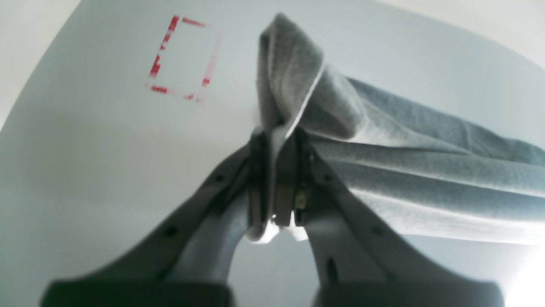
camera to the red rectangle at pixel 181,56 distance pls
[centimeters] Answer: Estimated at 35.9 centimeters.
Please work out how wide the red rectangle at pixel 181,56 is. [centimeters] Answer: Around 9.1 centimeters, I'd say.
